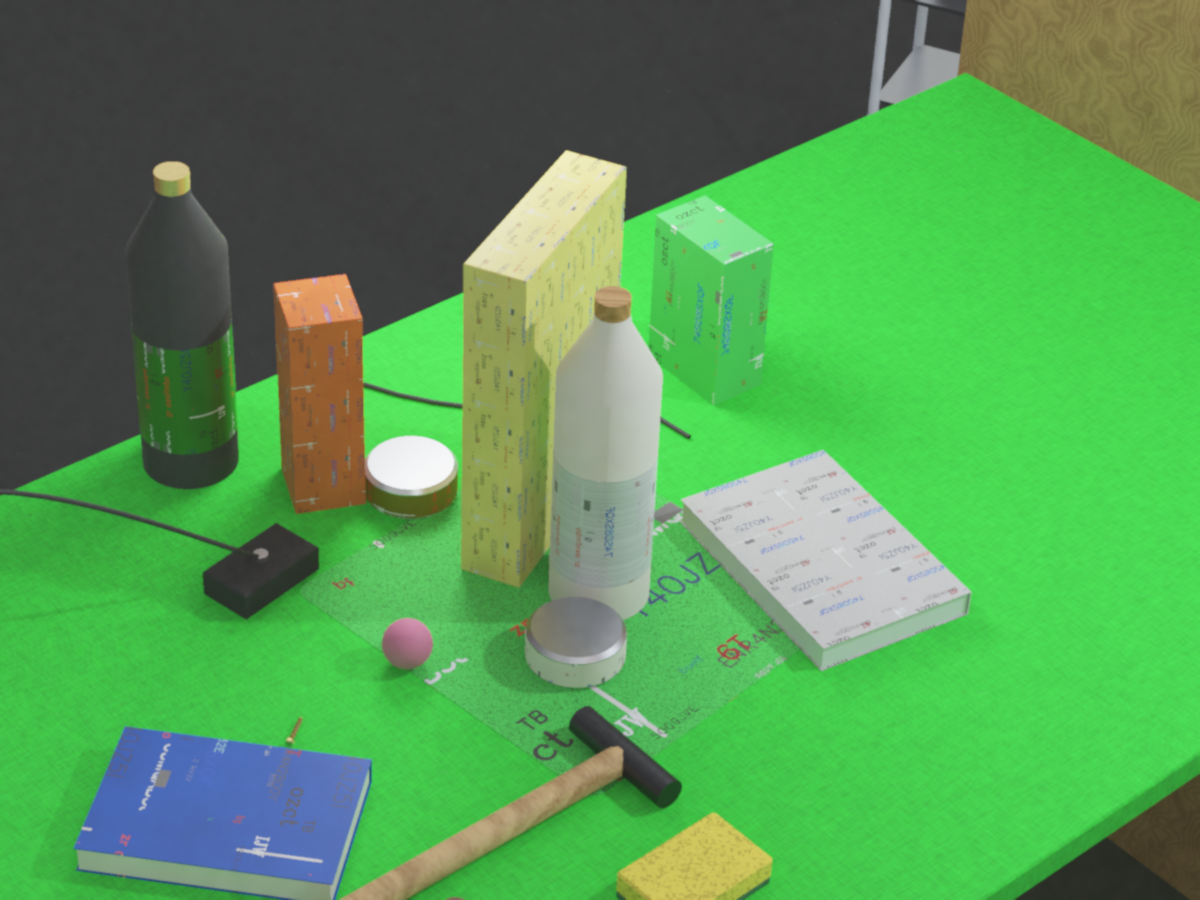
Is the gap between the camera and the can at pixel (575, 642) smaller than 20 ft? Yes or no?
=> yes
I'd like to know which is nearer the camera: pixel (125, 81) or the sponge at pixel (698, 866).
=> Of pixel (125, 81) and the sponge at pixel (698, 866), the camera is closer to the sponge at pixel (698, 866).
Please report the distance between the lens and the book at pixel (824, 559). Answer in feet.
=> Measured from the camera, the book at pixel (824, 559) is 7.9 ft away.
